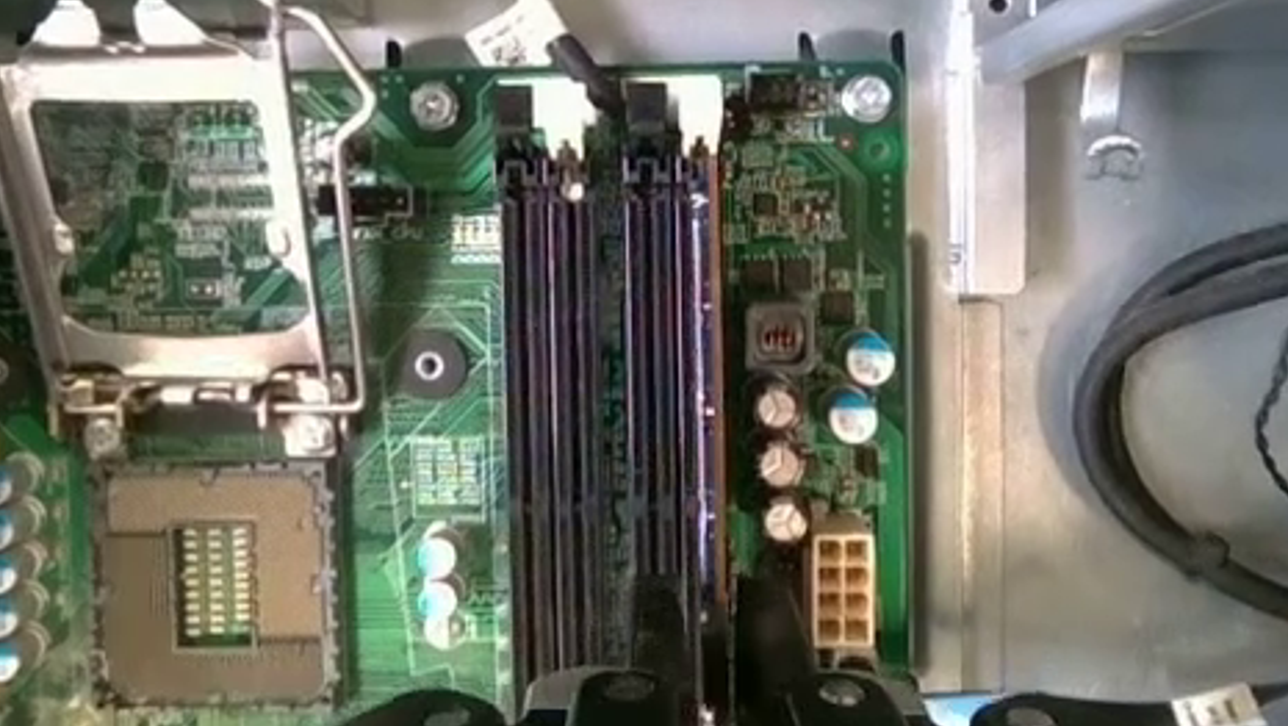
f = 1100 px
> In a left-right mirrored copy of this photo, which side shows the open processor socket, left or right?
right
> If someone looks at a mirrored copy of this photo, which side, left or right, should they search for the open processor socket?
right
